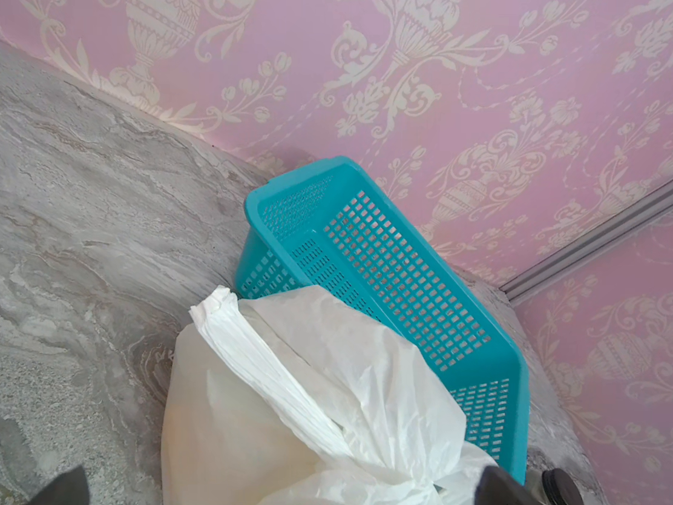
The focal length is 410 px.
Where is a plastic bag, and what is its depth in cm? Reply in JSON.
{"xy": [320, 466], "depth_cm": 21.9}
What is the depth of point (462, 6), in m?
0.50
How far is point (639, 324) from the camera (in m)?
0.75
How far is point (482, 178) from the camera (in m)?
0.70
